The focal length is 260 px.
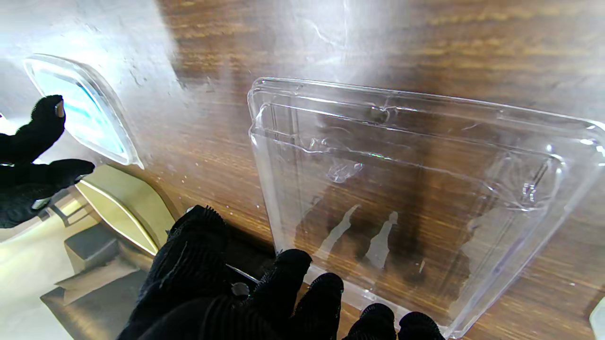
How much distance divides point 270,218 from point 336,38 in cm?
14.4

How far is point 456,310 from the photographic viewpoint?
0.452 ft

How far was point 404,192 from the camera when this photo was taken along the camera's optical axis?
0.106 metres

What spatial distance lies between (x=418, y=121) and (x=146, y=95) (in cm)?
21.1

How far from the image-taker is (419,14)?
0.279ft

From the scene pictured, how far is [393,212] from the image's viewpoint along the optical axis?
0.382 ft

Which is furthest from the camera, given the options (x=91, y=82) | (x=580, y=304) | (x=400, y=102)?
(x=91, y=82)

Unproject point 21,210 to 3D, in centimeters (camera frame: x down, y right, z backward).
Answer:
(1.8, -17.1, -15.8)

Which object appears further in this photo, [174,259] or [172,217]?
[172,217]

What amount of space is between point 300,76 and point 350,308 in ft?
0.555

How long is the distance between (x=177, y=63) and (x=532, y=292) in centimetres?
23.7

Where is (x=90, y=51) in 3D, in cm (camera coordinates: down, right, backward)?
(-11.0, -17.4, -21.6)

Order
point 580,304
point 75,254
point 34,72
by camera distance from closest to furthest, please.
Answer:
point 580,304
point 34,72
point 75,254

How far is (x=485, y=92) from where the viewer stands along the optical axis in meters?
0.088

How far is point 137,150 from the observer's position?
0.292 m

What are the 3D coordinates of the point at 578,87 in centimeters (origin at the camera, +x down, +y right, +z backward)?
(-2.8, 8.4, -7.5)

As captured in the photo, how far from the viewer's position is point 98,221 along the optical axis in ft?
2.690

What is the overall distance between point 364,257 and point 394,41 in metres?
0.109

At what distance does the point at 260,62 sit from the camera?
0.131 m

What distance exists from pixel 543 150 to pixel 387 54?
6.4 centimetres

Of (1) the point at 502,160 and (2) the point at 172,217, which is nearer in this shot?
(1) the point at 502,160

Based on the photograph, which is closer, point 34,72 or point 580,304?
point 580,304

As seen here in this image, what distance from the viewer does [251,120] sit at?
0.161 meters
